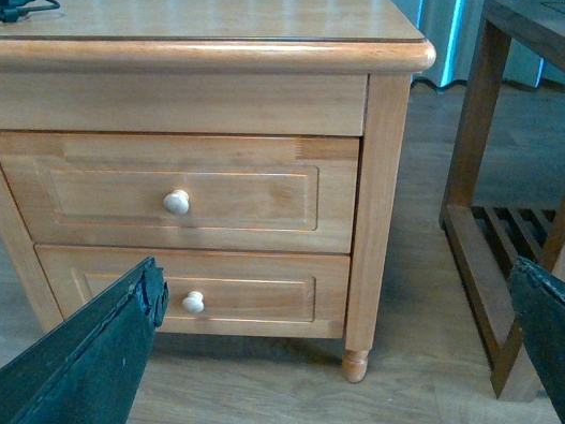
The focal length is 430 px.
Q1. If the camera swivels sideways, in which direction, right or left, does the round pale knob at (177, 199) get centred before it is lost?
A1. Left

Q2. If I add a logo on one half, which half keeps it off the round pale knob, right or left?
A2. Right

